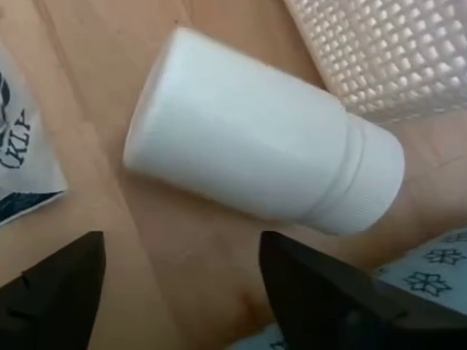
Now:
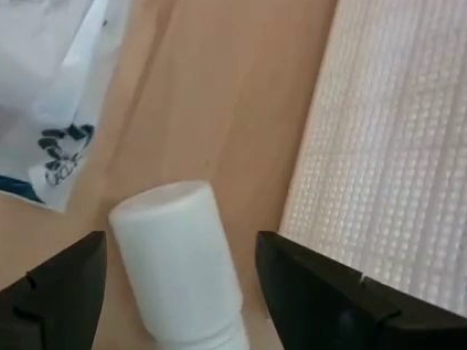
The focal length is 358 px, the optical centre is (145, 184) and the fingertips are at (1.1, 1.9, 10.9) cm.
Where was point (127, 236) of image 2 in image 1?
[162, 142]
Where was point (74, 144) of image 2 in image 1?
out of view
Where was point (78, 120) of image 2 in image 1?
out of view
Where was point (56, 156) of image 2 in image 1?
out of view
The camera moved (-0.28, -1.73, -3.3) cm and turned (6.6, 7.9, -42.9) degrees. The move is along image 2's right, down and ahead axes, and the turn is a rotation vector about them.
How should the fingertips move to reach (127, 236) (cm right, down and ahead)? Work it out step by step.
Match in image 1: (162, 142)
Lens distortion: small
Corrected for the turn = (162, 142) rotated by (-6.6, -7.9, 42.9) degrees = (126, 185)
Parallax in y = 185 - 236 = -51 px
Pixels from centre = 185 - 184 = 1 px
Depth = (focal length * move down - pixels from centre * move ahead) / parallax = (358 * (-1.73) - 1 * (-3.3)) / (-51) = (-619.34 - (-3.3)) / (-51) = -616.04 / (-51) = 12.1 cm
Right of the camera = (x - centre x) * depth / focal length = (127 - 145) * 12.1 / 358 = -0.6 cm
Down from the camera = (y - centre y) * depth / focal length = (236 - 184) * 12.1 / 358 = 1.8 cm
From the fingertips = (right, down, depth) - fingertips = (-0.6, 1.8, 12.1) - (1.1, 1.9, 10.9) = (-1.7, -0.1, 1.2) cm
Between the fingers? maybe
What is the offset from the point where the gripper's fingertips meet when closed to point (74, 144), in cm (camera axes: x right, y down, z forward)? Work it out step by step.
Match in image 1: out of view, so can't triangulate
Depth by eye ~ 10.9 cm
Right of the camera = (x - centre x) * depth / focal length = (74 - 145) * 10.9 / 358 = -2.2 cm
Down from the camera = (y - centre y) * depth / focal length = (144 - 184) * 10.9 / 358 = -1.2 cm
From the fingertips = (right, down, depth) - fingertips = (-2.2, -1.2, 10.9) - (1.1, 1.9, 10.9) = (-3.3, -3.1, 0.0) cm
Between the fingers? no
